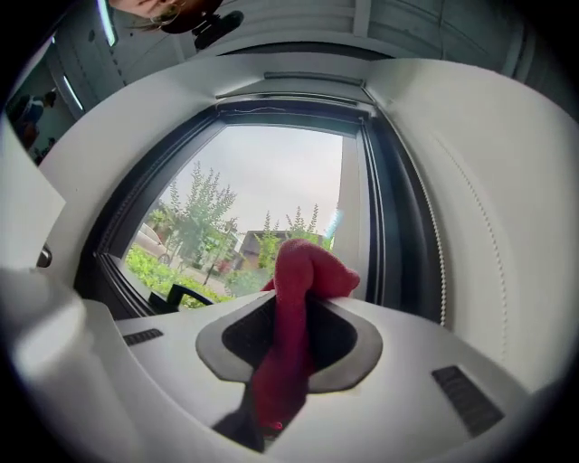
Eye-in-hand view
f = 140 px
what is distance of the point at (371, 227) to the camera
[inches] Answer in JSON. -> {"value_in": 9.2}
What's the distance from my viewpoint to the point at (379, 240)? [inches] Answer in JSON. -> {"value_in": 8.1}
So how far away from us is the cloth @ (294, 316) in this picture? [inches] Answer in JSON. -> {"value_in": 3.4}
